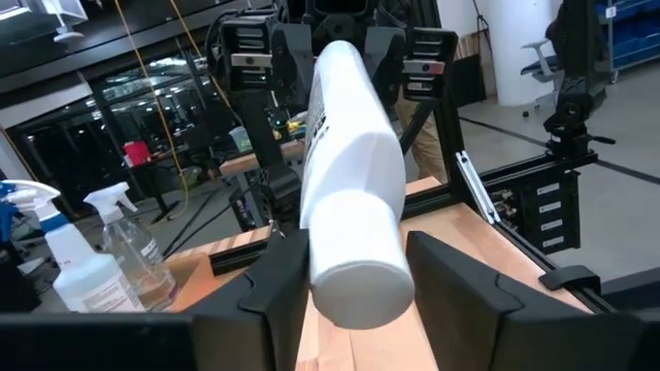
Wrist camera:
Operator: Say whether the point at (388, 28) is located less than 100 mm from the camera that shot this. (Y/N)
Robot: N
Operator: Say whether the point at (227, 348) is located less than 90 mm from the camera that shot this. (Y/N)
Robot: Y
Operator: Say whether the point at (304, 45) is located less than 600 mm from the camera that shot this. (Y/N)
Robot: Y
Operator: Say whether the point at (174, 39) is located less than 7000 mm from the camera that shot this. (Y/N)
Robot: Y
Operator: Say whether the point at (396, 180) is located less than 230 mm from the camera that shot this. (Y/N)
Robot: Y
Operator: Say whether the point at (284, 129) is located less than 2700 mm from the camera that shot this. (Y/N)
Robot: Y
